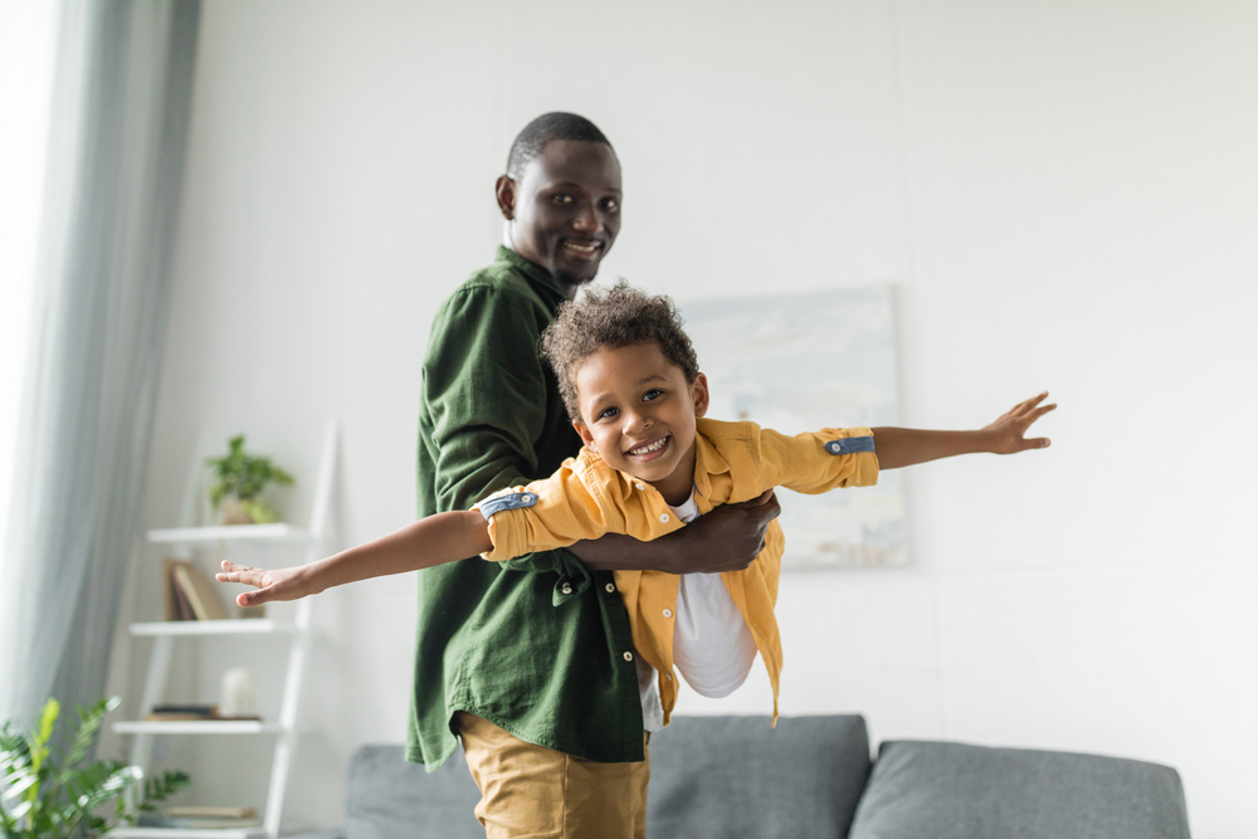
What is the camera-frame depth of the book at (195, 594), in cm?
294.5
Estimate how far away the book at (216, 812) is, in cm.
274.6
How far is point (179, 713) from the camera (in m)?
2.805
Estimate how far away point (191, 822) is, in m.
2.713
